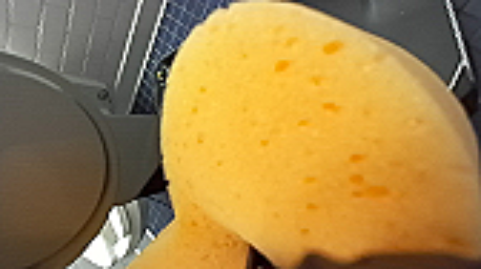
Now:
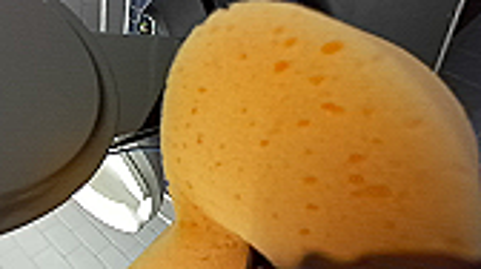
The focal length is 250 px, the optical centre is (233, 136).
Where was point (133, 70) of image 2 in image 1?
[136, 145]
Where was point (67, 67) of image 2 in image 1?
[80, 155]
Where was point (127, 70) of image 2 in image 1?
[131, 145]
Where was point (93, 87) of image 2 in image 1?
[97, 175]
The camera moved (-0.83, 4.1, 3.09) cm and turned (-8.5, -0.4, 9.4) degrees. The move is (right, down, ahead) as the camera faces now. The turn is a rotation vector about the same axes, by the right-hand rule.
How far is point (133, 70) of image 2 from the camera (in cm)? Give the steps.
Same point in image 1: (136, 145)
Lens distortion: small
Without the rotation = (136, 145) rotated by (8.5, 0.4, -9.4) degrees = (138, 124)
Disparity in y = 124 - 70 = 54 px
Pixels from centre = 124 - 136 = -12 px
Depth = (focal length · move down - pixels from centre · move ahead) / disparity = (250 · 4.1 - (-12) · 3.09) / 54 = (1025 - (-37.08)) / 54 = 1062.08 / 54 = 19.7 cm
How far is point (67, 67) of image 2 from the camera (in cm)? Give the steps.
Same point in image 1: (80, 155)
Lens distortion: small
Without the rotation = (80, 155) rotated by (8.5, 0.4, -9.4) degrees = (86, 142)
Disparity in y = 142 - 67 = 75 px
Pixels from centre = 142 - 136 = 6 px
Depth = (focal length · move down - pixels from centre · move ahead) / disparity = (250 · 4.1 - 6 · 3.09) / 75 = (1025 - 18.54) / 75 = 1006.46 / 75 = 13.4 cm
